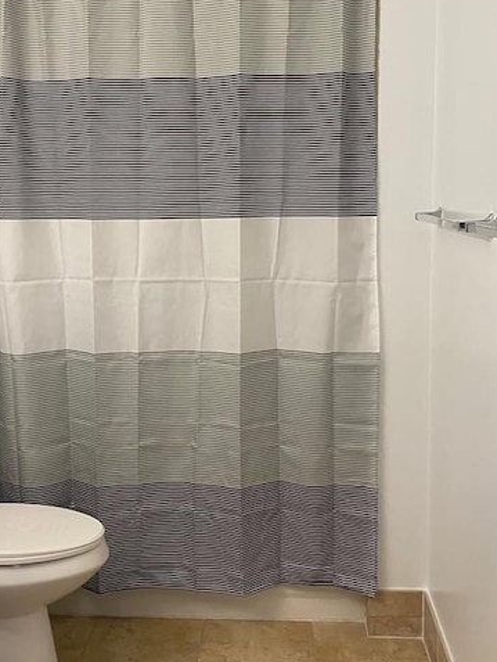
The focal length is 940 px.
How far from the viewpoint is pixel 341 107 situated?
2.73 meters

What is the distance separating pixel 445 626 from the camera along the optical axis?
2.61 m

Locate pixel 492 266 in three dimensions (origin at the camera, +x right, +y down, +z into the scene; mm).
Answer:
(515, -137, 1986)

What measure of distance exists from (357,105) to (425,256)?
1.61ft

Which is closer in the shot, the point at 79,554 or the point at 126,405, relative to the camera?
the point at 79,554

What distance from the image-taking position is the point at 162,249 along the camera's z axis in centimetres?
283

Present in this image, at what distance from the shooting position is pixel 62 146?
2811 mm

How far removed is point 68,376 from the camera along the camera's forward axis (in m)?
2.94

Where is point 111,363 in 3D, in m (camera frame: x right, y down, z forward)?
(-0.42, 0.10, 2.90)

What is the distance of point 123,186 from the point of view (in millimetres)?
2808

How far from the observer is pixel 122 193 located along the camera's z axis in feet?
9.22

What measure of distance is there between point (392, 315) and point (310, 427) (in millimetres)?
423

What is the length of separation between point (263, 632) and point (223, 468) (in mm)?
542

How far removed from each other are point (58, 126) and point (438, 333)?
50.4 inches

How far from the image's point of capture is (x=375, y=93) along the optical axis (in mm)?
2738

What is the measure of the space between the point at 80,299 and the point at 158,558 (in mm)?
851

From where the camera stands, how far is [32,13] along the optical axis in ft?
9.07

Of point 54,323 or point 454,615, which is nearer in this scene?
point 454,615

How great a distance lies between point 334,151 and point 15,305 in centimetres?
107

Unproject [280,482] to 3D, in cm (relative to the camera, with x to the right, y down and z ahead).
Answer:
(10, 47, 293)
